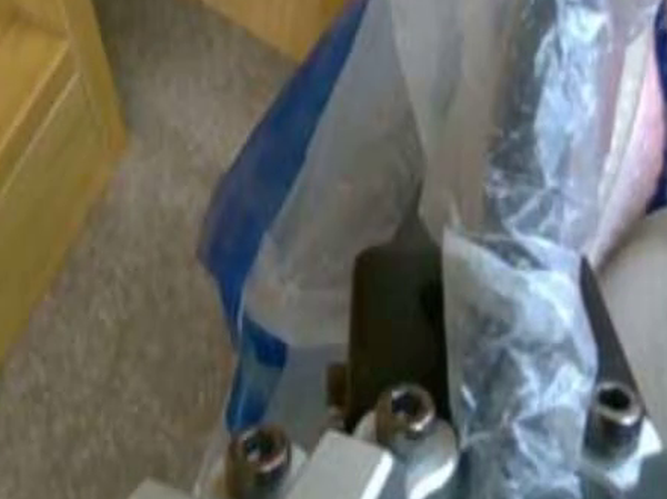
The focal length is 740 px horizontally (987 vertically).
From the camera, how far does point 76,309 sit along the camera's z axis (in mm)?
404

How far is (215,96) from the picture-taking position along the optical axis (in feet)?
1.487

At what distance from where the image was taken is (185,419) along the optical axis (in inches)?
15.43

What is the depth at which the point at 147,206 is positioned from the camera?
0.427m

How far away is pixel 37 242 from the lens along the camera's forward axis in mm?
380

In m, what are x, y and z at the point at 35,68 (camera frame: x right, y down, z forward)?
(-0.133, -0.061, 0.341)

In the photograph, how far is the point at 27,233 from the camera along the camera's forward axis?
37.0 centimetres

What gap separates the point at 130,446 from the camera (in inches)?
15.15

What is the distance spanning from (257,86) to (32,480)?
0.677ft

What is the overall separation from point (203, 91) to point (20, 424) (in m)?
0.173

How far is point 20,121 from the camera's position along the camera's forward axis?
333 millimetres

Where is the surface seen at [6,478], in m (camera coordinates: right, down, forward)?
(-0.159, 0.084, 0.374)

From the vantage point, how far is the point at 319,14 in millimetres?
421

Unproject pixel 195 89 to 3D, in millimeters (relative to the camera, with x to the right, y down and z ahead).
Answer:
(-82, -72, 453)
